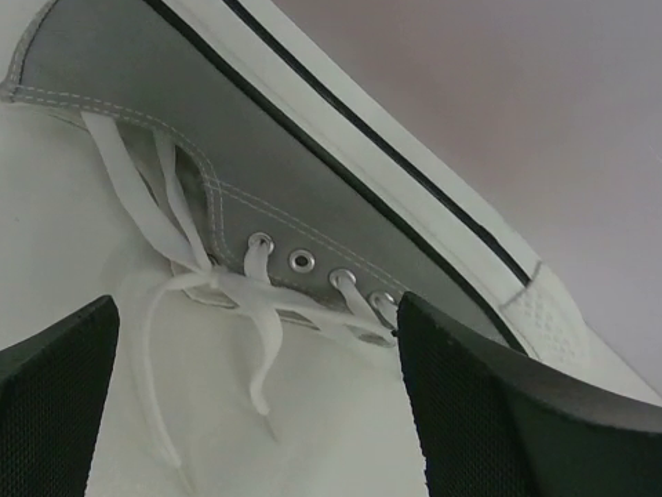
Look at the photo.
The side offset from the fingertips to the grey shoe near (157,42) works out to 1.1 inches to the left.
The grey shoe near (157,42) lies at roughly 6.2 inches from the camera.
